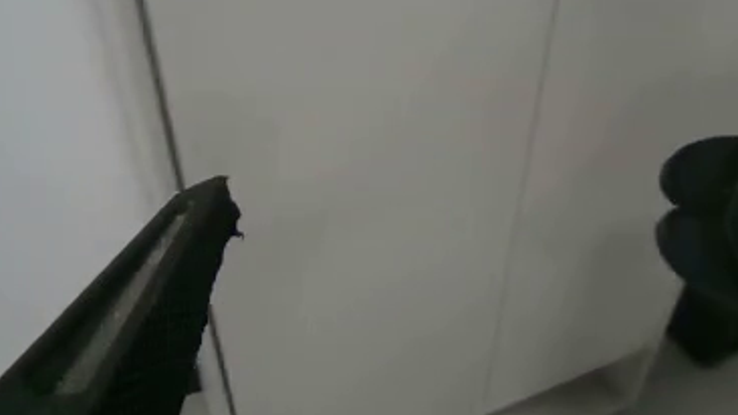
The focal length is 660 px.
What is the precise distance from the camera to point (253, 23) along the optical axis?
28.0 cm

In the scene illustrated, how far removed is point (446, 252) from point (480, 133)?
86 millimetres

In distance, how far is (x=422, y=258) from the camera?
1.356 ft

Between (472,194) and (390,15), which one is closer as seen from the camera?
(390,15)

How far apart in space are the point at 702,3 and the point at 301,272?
0.289 m

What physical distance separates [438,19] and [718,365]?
651 mm

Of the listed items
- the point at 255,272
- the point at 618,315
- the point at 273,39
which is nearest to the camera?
the point at 273,39

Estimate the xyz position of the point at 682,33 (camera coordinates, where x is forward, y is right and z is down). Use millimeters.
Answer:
(392, 194, -108)

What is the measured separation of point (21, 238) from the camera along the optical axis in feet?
1.781

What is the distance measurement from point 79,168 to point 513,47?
353mm

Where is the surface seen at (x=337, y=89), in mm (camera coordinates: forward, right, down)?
(316, -14, -56)

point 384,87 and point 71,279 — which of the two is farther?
point 71,279

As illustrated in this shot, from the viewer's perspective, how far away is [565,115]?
0.393m

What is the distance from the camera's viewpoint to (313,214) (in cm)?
35.3

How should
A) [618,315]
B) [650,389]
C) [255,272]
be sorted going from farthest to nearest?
[650,389], [618,315], [255,272]

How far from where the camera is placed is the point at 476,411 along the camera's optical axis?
57.1 cm

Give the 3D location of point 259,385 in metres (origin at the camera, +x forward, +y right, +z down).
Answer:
(0.410, -0.066, 0.109)

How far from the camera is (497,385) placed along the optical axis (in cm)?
56.1

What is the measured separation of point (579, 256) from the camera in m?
0.485

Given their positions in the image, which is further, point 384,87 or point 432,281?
point 432,281

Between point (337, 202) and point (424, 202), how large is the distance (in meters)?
0.058

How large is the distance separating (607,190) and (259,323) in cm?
25.3

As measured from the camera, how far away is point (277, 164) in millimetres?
324
